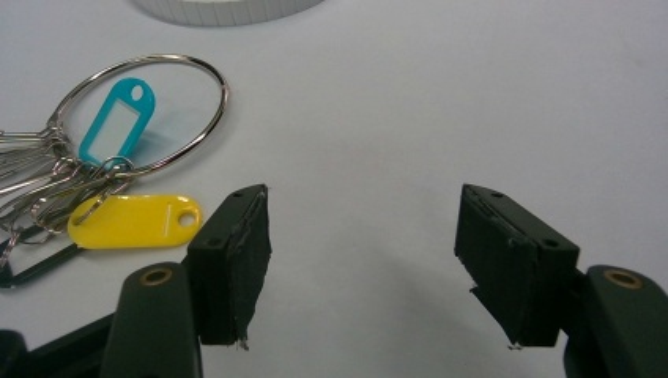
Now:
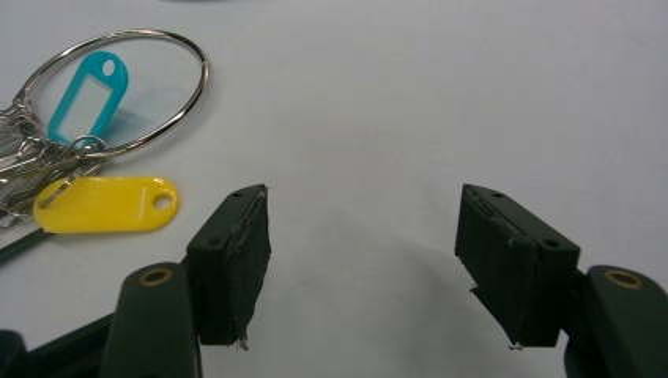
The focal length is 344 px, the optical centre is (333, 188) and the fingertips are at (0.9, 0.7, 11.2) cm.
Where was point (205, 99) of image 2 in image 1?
[225, 120]
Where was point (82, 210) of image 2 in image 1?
[112, 226]
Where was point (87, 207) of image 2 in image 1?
[116, 223]
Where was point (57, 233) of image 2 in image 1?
[89, 249]
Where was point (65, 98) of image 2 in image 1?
[96, 121]
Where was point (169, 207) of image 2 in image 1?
[192, 223]
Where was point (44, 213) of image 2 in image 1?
[77, 229]
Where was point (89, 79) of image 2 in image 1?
[118, 103]
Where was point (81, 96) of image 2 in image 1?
[110, 119]
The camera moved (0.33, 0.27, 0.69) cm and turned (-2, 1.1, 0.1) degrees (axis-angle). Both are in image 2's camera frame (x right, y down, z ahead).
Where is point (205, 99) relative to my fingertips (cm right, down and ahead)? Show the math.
Match in image 1: (225, 120)
Lens distortion: small
With the camera's turn undone = (225, 120) rotated by (2, -1.1, -0.1) degrees = (217, 107)
Disparity in x = 217 − 205 = 12 px
Pixels from centre = 217 − 333 = -116 px
Depth = (focal length × move right − pixels from centre × move ahead) / disparity = (344 × 0.33 − (-116) × 0.69) / 12 = (113.52 − (-80.04)) / 12 = 193.56 / 12 = 16.1 cm
Right of the camera = (x − centre x) × depth / focal length = (205 − 333) × 16.1 / 344 = -6.0 cm
Down from the camera = (y − centre y) × depth / focal length = (99 − 188) × 16.1 / 344 = -4.2 cm
Offset = (right, down, depth) − fingertips = (-6.0, -4.2, 16.1) − (0.9, 0.7, 11.2) = (-6.9, -4.9, 4.9) cm
If I closed now, would that point be between the fingertips? no
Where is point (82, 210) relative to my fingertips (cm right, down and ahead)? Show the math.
Match in image 1: (112, 226)
Lens distortion: small
With the camera's turn undone = (112, 226) rotated by (2, -1.1, -0.1) degrees = (103, 215)
Disparity in x = 103 − 82 = 21 px
Pixels from centre = 103 − 333 = -230 px
Depth = (focal length × move right − pixels from centre × move ahead) / disparity = (344 × 0.33 − (-230) × 0.69) / 21 = (113.52 − (-158.7)) / 21 = 272.22 / 21 = 13.0 cm
Right of the camera = (x − centre x) × depth / focal length = (82 − 333) × 13.0 / 344 = -9.5 cm
Down from the camera = (y − centre y) × depth / focal length = (210 − 188) × 13.0 / 344 = 0.8 cm
Offset = (right, down, depth) − fingertips = (-9.5, 0.8, 13.0) − (0.9, 0.7, 11.2) = (-10.4, 0.1, 1.8) cm
If I closed now, would that point be between the fingertips? no
